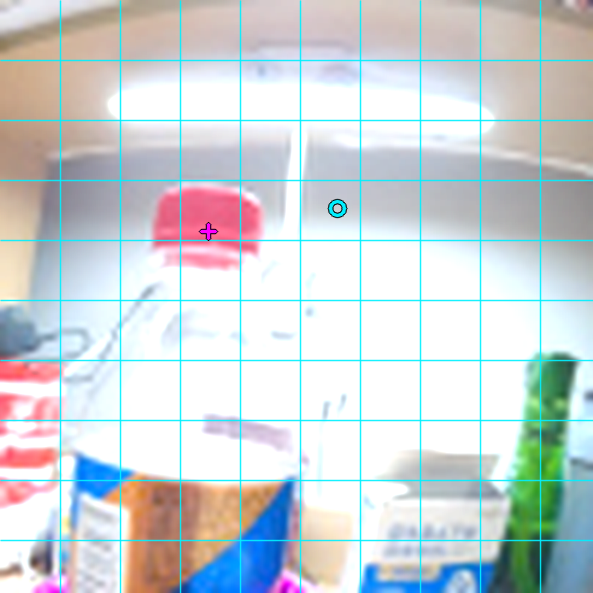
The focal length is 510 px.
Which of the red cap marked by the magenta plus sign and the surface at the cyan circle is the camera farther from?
The surface at the cyan circle
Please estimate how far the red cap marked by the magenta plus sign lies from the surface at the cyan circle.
588 mm
